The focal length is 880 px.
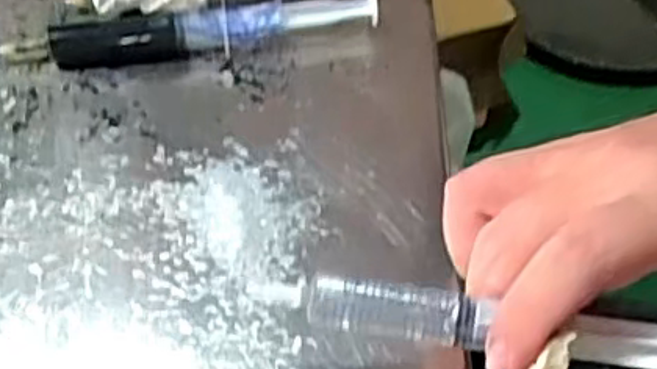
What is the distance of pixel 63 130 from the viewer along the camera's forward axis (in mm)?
375

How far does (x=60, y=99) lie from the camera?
38.5 centimetres

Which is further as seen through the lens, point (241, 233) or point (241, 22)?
point (241, 22)

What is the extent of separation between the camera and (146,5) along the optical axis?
394mm

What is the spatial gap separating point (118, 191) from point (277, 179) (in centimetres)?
6.6

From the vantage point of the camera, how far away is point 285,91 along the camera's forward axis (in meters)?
0.394

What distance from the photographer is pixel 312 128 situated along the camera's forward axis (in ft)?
1.254

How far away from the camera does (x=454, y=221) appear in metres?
0.303

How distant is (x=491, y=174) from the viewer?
0.301m

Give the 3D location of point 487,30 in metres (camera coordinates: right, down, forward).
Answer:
(0.225, -0.219, 1.308)

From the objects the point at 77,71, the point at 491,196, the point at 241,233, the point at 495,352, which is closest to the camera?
the point at 495,352

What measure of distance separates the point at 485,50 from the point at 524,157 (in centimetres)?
105.9

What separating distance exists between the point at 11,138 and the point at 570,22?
142.2 cm

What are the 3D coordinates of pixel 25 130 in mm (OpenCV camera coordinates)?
(-132, -24, 374)

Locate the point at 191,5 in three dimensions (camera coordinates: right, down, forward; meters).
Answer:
(-0.061, -0.079, 0.392)

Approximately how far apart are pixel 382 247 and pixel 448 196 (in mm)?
52

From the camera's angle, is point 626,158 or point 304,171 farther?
point 304,171

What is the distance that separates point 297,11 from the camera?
15.74 inches

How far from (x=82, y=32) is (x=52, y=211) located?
0.301ft

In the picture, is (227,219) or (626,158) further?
(227,219)

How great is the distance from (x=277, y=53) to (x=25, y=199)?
0.130 m

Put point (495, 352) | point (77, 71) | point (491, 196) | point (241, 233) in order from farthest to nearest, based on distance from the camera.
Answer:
point (77, 71) > point (241, 233) > point (491, 196) > point (495, 352)

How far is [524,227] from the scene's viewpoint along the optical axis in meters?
0.276
